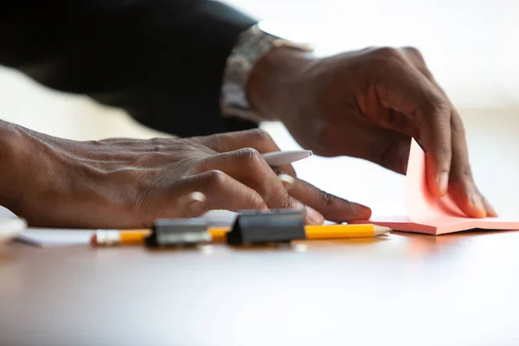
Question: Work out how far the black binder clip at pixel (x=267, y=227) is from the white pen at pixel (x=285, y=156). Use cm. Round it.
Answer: approx 14 centimeters

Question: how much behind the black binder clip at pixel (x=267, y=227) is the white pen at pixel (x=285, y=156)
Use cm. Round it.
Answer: 13 centimeters more distance.

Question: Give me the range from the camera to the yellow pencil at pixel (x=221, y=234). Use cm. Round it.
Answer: About 49 centimeters from the camera.

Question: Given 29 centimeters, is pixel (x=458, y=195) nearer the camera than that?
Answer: No

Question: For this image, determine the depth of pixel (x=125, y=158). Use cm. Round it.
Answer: Its depth is about 61 centimeters.

